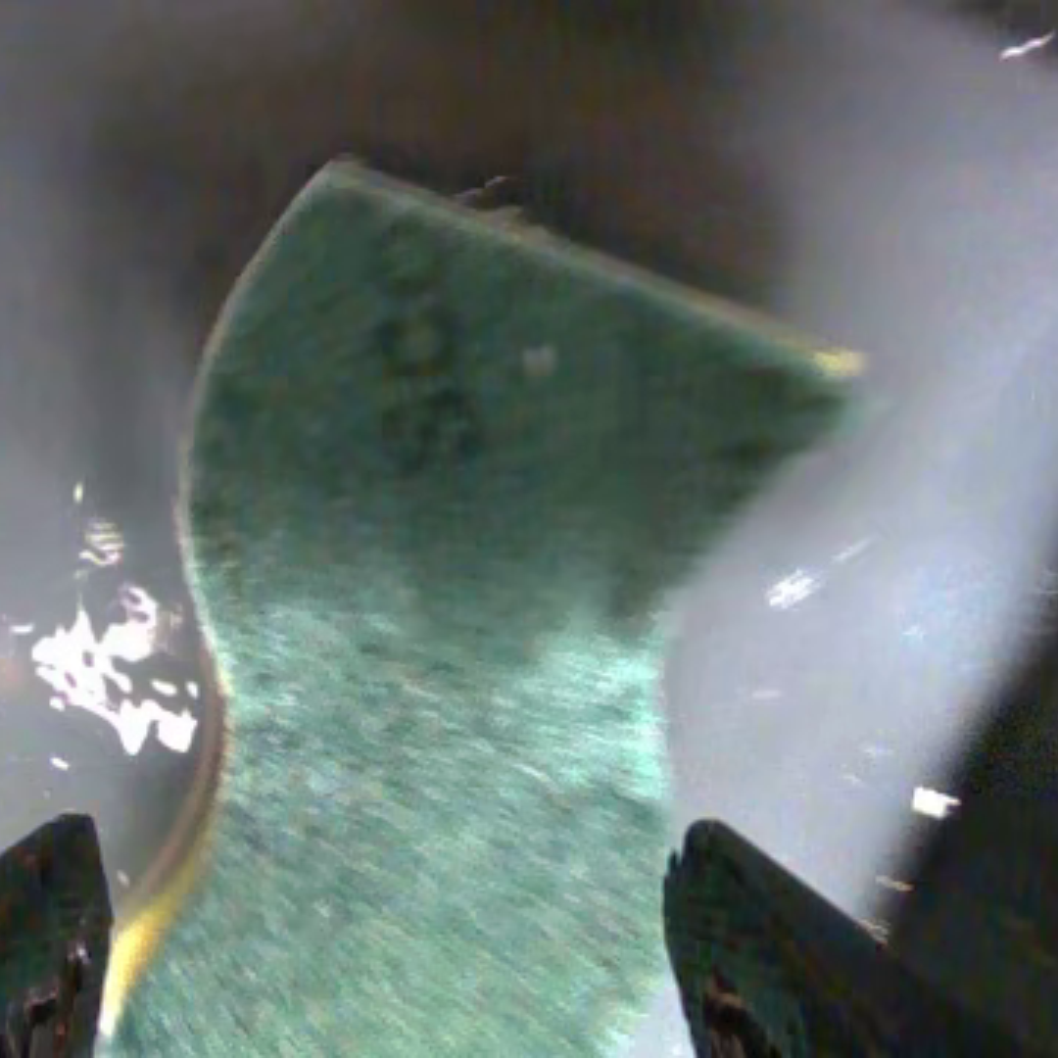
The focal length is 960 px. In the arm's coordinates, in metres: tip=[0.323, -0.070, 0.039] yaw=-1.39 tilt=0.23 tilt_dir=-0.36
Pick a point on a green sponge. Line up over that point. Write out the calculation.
Green sponge: pixel (442, 648)
Spot straight below the gripper: (362, 744)
Error right in the image ≈ 0.010 m
Error up in the image ≈ 0.013 m
Image right, in the arm's axes = (cos(yaw), sin(yaw)) = (cos(-1.39), sin(-1.39)) = (0.180, -0.984)
Image up, in the arm's axes = (-sin(yaw), cos(yaw)) = (0.984, 0.180)
Move = error right × image right + error up × image up = 0.010 × (0.180, -0.984) + 0.013 × (0.984, 0.180) = (0.015, -0.007) m
Target = tip + move = (0.323, -0.070) + (0.015, -0.007) = (0.338, -0.077) m
Length of the move = √(0.015² + (-0.007)²) = 0.017 m
Lined up already (within 0.02 m)? 0.017 < 0.02, so yes
